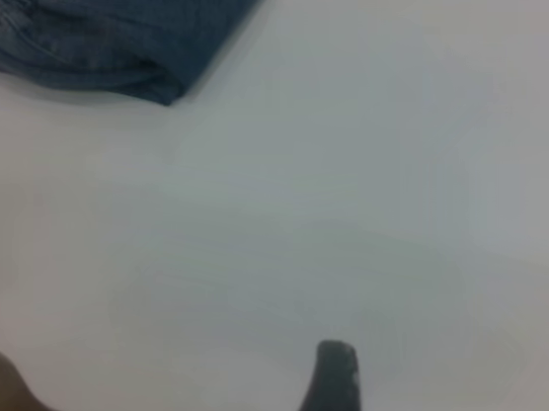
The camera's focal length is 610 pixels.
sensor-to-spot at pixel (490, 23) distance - 0.58 m
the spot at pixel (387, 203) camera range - 0.47 m
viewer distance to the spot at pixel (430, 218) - 0.47 m
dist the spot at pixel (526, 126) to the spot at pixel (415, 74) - 0.10 m
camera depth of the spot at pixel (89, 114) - 0.54 m
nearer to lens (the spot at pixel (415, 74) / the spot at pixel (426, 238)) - the spot at pixel (426, 238)
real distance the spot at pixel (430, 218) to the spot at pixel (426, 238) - 0.02 m
